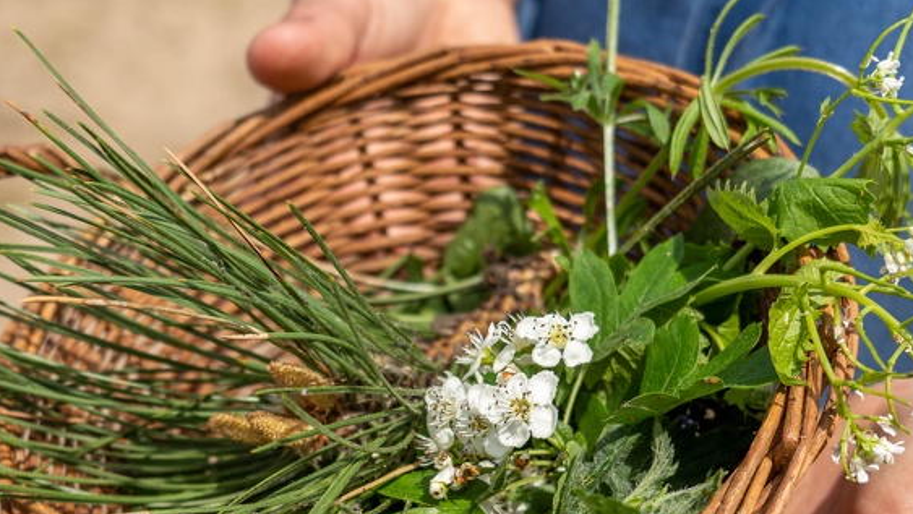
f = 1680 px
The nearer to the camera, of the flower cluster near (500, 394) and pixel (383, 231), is the flower cluster near (500, 394).
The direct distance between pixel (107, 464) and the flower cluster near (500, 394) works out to 4.9 in.
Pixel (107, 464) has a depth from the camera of 17.2 in.
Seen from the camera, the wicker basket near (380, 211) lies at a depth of 19.8 in.
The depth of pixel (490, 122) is 19.5 in.
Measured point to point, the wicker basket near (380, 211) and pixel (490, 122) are 1.7 in apart.
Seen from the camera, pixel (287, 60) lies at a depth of 18.6 in.
